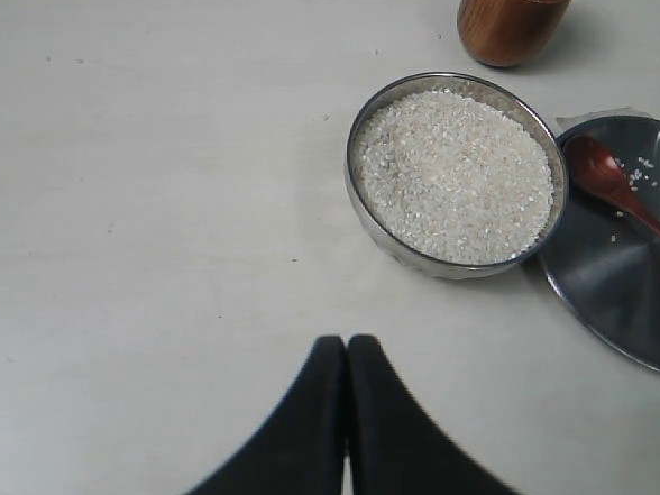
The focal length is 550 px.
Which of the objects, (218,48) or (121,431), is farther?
(218,48)

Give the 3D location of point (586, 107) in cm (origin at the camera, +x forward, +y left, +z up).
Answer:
(45.2, -21.1, 11.6)

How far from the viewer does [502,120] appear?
1.201 ft

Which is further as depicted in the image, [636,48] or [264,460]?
[636,48]

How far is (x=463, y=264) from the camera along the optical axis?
30.8 cm

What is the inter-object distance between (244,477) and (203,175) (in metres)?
0.334

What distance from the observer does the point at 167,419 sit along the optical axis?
0.322 m

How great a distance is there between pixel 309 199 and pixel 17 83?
22.1 centimetres

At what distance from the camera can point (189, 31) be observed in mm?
431

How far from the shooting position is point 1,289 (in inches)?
13.33

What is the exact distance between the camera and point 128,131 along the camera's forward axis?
390mm

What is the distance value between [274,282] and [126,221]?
0.105 m

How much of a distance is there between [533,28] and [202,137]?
25.3 cm

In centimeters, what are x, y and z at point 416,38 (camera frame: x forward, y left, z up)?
(45.8, -7.3, 17.5)

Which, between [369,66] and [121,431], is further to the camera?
[369,66]

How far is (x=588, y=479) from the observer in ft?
1.107

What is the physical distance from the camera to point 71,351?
33.0cm

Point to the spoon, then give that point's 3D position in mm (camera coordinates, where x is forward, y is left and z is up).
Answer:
(624,199), at (395, -211, 35)

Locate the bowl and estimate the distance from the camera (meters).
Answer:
(369, 227), 0.327 meters
